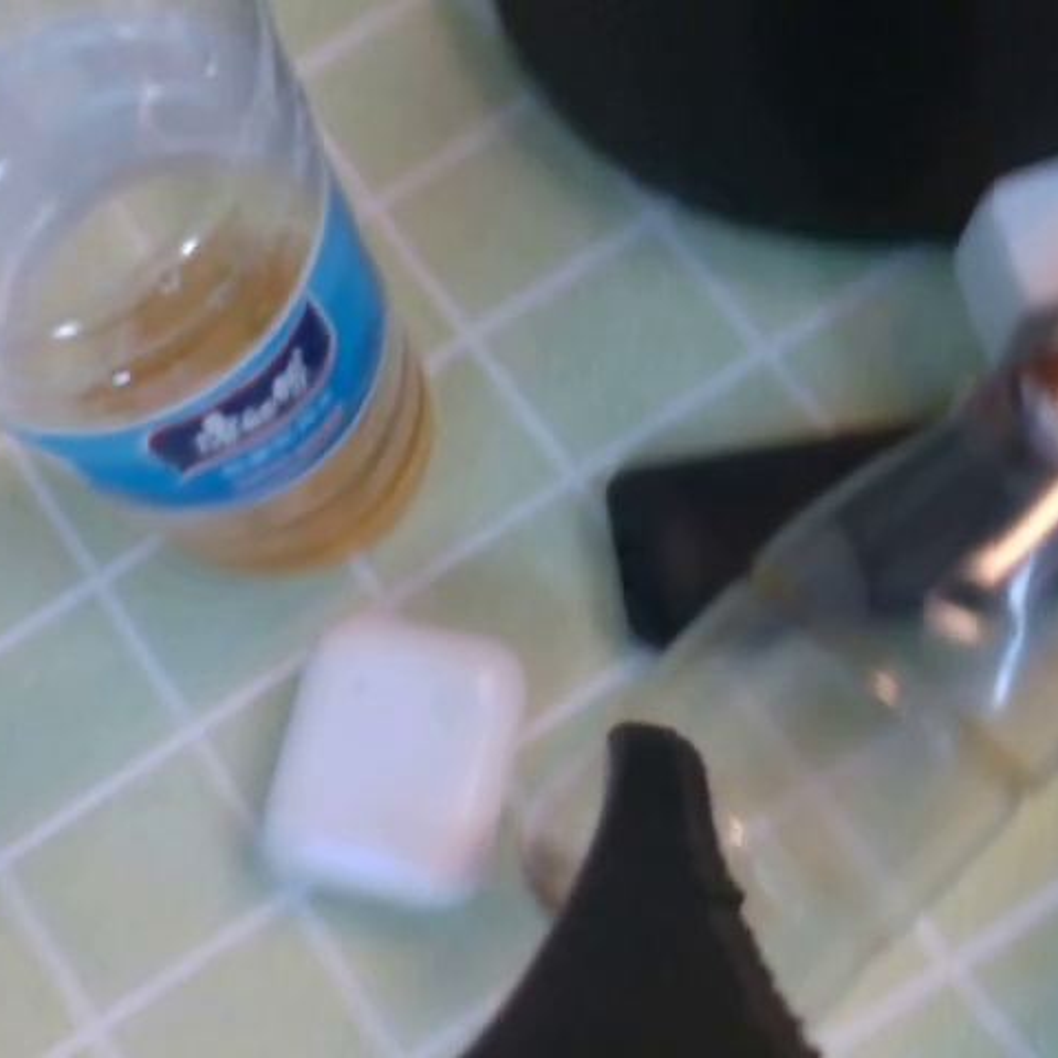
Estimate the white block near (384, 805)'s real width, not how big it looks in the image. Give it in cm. Probably around 4.4 cm.
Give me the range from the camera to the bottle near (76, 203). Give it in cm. It's about 14.7 cm away.
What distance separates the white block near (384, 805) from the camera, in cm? Around 24.8 cm.
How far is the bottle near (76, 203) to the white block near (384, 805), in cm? Close to 13.5 cm.
